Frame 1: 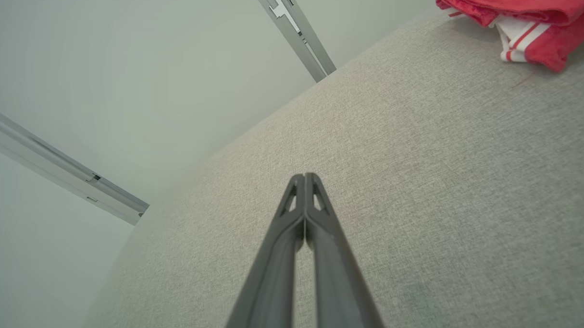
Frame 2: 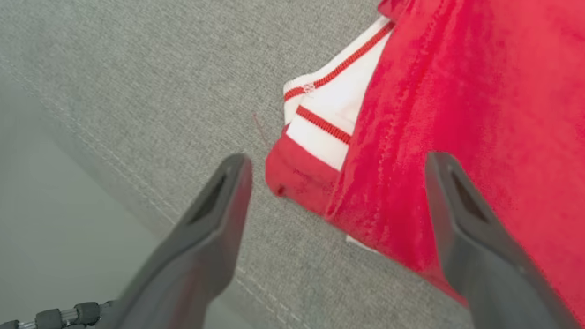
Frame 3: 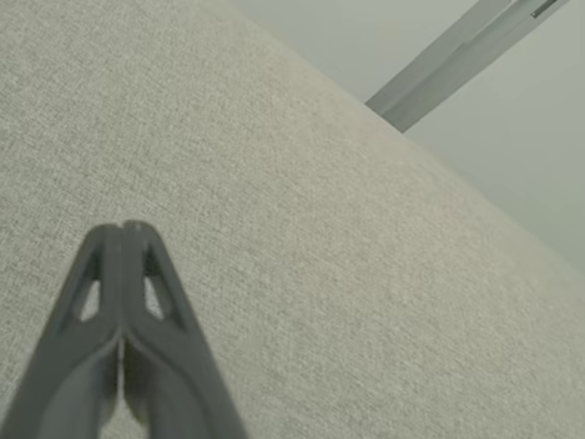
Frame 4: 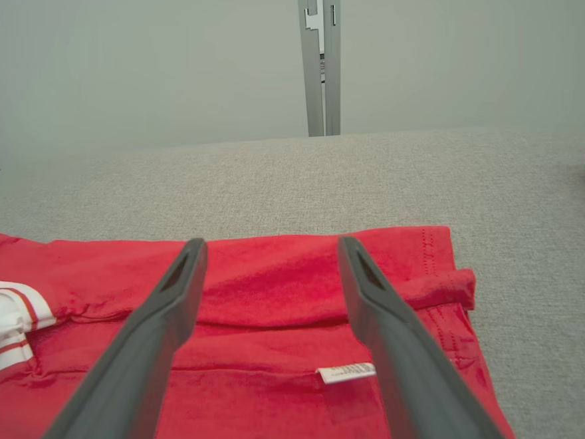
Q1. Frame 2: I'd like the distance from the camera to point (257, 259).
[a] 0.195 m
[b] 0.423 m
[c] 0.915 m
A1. [a]

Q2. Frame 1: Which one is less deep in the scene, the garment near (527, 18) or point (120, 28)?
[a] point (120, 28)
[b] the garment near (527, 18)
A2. [b]

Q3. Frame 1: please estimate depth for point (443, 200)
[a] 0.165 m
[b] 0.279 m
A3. [a]

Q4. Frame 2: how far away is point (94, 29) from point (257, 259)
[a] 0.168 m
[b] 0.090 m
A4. [a]

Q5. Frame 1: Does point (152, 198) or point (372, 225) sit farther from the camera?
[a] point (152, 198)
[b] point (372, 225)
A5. [a]

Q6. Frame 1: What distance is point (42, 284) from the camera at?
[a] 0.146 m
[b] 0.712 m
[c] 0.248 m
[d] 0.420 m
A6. [b]

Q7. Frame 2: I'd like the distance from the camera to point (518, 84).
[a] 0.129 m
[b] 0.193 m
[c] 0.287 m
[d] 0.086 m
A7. [a]

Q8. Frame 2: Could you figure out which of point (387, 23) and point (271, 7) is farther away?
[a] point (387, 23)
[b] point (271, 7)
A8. [b]

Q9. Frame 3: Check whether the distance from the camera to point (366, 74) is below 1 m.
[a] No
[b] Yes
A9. [b]

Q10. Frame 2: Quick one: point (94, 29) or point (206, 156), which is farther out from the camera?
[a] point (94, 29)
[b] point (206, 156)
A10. [a]

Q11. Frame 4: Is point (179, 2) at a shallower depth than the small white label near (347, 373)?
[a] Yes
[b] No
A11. [b]

